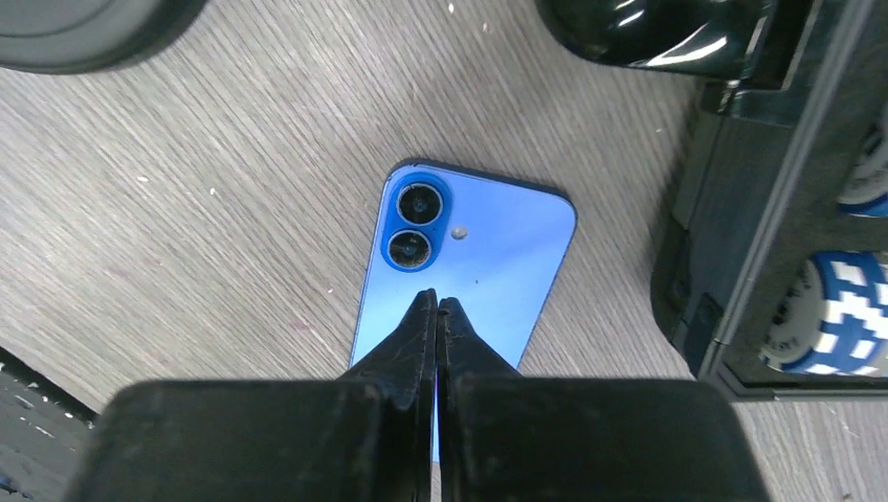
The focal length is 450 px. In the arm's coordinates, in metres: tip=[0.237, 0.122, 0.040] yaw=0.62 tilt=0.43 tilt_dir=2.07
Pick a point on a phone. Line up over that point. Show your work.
Phone: pixel (472, 234)
Going straight down, the gripper lands at: (434, 265)
Gap right in the picture ≈ 0.014 m
Gap up in the picture ≈ 0.013 m
Picture right, in the arm's axes = (cos(yaw), sin(yaw)) = (cos(0.62), sin(0.62)) = (0.814, 0.581)
Picture up, in the arm's axes = (-sin(yaw), cos(yaw)) = (-0.581, 0.814)
Move = gap right × picture right + gap up × picture up = 0.014 × (0.814, 0.581) + 0.013 × (-0.581, 0.814) = (0.004, 0.019) m
Target = tip + move = (0.237, 0.122) + (0.004, 0.019) = (0.241, 0.141) m
Length of the move = √(0.004² + 0.019²) = 0.019 m
Lined up before moving (within 0.02 m)? 0.019 < 0.02, so yes
